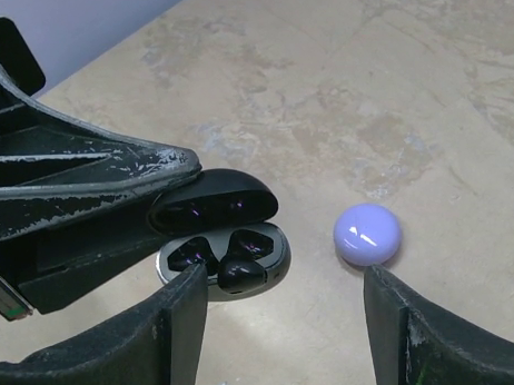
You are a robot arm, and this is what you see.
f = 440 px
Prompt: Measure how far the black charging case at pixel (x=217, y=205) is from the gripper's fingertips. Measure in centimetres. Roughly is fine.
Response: 3 cm

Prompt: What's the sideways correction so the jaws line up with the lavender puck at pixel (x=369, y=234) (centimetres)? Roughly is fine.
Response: Right: 6 cm

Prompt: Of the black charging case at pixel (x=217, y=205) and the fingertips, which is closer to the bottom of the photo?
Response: The fingertips

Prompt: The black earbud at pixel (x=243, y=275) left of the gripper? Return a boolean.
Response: True

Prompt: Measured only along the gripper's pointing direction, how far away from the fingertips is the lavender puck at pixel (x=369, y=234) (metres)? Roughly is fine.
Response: 0.11 m

